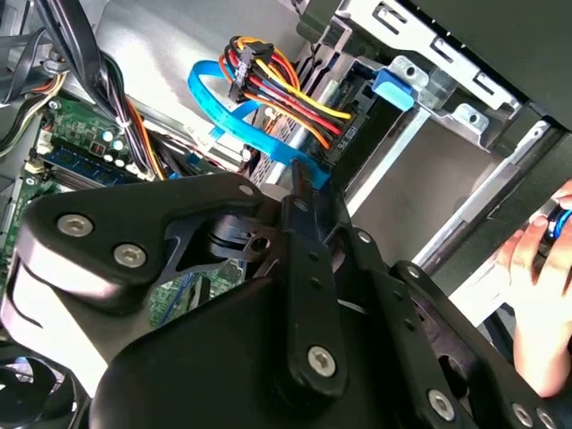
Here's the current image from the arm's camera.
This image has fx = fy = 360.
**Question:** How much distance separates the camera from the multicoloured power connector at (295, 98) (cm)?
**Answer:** It's 14.2 cm away.

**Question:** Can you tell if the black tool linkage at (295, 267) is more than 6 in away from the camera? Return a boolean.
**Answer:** false

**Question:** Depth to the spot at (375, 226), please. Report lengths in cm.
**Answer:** Its depth is about 25.9 cm.

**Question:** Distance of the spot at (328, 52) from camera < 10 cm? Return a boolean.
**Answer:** false

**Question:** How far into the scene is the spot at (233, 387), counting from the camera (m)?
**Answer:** Close to 0.063 m.

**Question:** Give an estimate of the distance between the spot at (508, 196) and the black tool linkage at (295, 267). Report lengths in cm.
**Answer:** They're about 11.4 cm apart.

